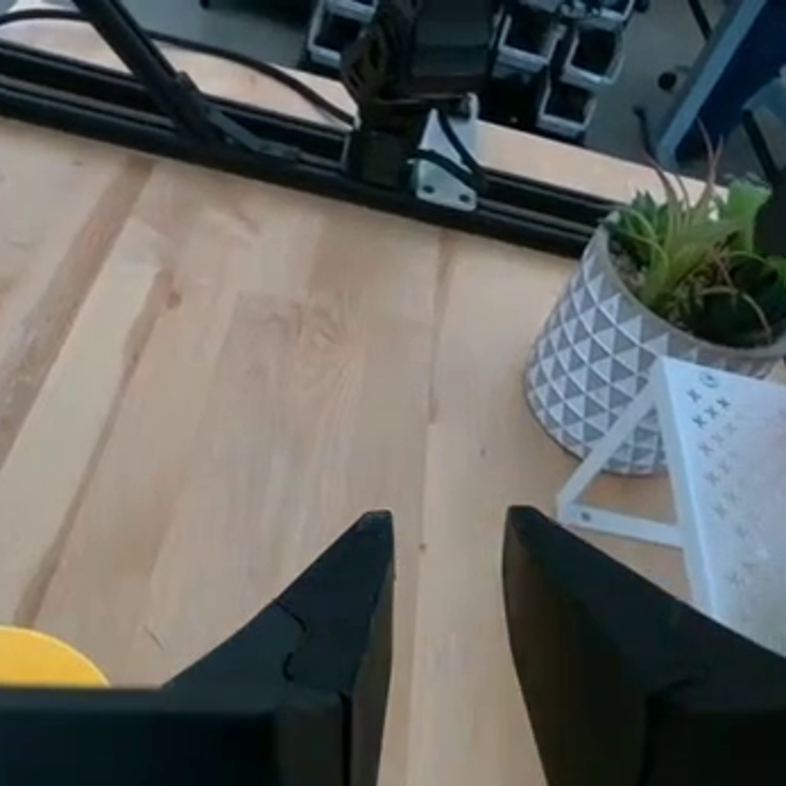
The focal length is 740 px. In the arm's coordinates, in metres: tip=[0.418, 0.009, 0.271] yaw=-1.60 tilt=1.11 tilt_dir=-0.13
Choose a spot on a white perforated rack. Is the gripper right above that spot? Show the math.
White perforated rack: at (762, 510)
Going straight down, the gripper lands: below the image
Gap right in the image ~ 0.186 m
Gap up in the image ~ 0.118 m
Image right, in the arm's axes = (cos(yaw), sin(yaw)) = (cos(-1.60), sin(-1.60)) = (-0.029, -1.000)
Image up, in the arm's axes = (-sin(yaw), cos(yaw)) = (1.000, -0.029)
Move = gap right * image right + gap up * image up = 0.186 * (-0.029, -1.000) + 0.118 * (1.000, -0.029) = (0.113, -0.189) m
Goal = tip + move = (0.418, 0.009) + (0.113, -0.189) = (0.531, -0.180) m
Length of the move = sqrt(0.113**2 + (-0.189)**2) = 0.220 m
Lined up (within 0.02 m)? 0.220 >= 0.02, so no
